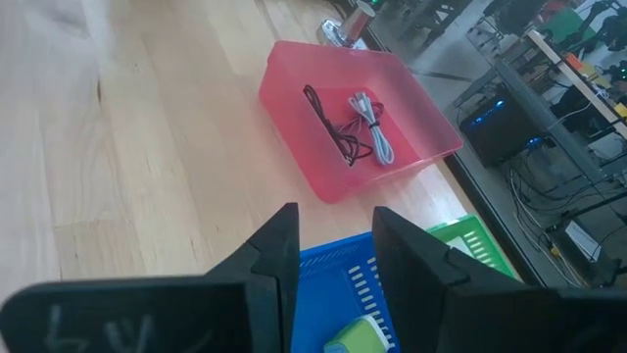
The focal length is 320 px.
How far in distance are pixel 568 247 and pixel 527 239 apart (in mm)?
470

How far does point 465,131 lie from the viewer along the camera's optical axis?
307.1cm

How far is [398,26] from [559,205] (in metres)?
2.461

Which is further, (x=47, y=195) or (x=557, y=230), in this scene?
(x=557, y=230)

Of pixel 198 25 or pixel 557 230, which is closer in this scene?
pixel 198 25

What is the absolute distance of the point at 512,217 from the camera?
2.633 m

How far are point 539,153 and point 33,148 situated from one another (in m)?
3.886

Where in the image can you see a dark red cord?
[328,124]

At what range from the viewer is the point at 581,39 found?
2799mm

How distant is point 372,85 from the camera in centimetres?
53.6

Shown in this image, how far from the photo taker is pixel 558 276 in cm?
248.8

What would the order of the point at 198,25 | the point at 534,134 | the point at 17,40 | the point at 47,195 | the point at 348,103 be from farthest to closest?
the point at 534,134 → the point at 348,103 → the point at 198,25 → the point at 17,40 → the point at 47,195

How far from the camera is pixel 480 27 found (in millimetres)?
3434

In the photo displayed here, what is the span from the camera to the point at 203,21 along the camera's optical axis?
41.3 centimetres

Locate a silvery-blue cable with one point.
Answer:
(377, 127)

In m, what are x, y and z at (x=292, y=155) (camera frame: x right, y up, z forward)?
(-0.024, 0.022, 0.363)

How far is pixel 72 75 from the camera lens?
276mm

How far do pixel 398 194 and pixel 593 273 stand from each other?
3214 mm

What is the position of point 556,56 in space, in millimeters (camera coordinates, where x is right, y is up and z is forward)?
(2104, 1020, 2721)
